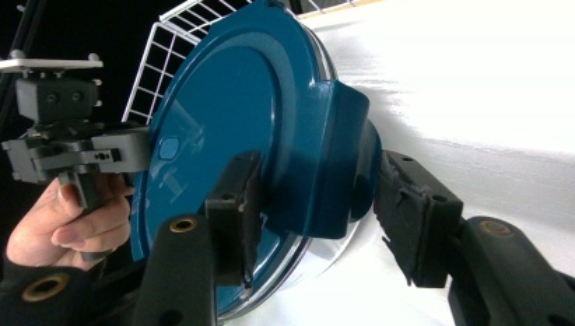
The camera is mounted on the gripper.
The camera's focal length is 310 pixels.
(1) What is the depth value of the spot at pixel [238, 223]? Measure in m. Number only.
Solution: 0.068
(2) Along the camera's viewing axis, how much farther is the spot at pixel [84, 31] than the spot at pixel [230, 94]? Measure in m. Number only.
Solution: 0.793
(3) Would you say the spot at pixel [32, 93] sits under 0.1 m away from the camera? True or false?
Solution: False.
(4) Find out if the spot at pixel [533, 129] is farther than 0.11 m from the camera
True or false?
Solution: True.
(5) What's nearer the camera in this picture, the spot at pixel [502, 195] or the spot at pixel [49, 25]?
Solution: spot at pixel [502, 195]
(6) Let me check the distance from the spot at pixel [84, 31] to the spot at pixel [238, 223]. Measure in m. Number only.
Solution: 1.148
